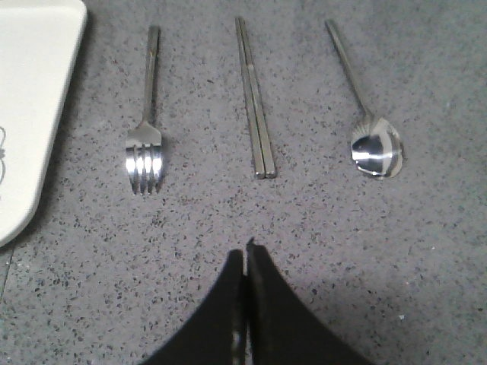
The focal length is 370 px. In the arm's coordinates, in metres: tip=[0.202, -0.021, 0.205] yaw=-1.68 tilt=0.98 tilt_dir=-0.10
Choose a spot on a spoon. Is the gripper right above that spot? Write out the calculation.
Spoon: pixel (369, 114)
Spot straight below the gripper: (252, 344)
Offset right in the picture ≈ 0.092 m
Offset up in the picture ≈ 0.159 m
Picture right, in the arm's axes = (cos(yaw), sin(yaw)) = (cos(-1.68), sin(-1.68)) = (-0.109, -0.994)
Picture up, in the arm's axes = (-sin(yaw), cos(yaw)) = (0.994, -0.109)
Move = offset right · picture right + offset up · picture up = 0.092 · (-0.109, -0.994) + 0.159 · (0.994, -0.109) = (0.148, -0.109) m
New position = tip + move = (0.202, -0.021) + (0.148, -0.109) = (0.350, -0.130) m
Distance to move = √(0.148² + (-0.109)²) = 0.184 m
Lined up (within 0.02 m)? 0.184 ≥ 0.02, so no
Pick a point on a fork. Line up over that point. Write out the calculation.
Fork: pixel (147, 128)
Spot straight below the gripper: (252, 344)
Offset right in the picture ≈ -0.070 m
Offset up in the picture ≈ 0.137 m
Picture right, in the arm's axes = (cos(yaw), sin(yaw)) = (cos(-1.68), sin(-1.68)) = (-0.109, -0.994)
Picture up, in the arm's axes = (-sin(yaw), cos(yaw)) = (0.994, -0.109)
Move = offset right · picture right + offset up · picture up = -0.070 · (-0.109, -0.994) + 0.137 · (0.994, -0.109) = (0.144, 0.055) m
New position = tip + move = (0.202, -0.021) + (0.144, 0.055) = (0.346, 0.034) m
Distance to move = √(0.144² + 0.055²) = 0.154 m
Lined up already (within 0.02 m)? 0.154 ≥ 0.02, so no
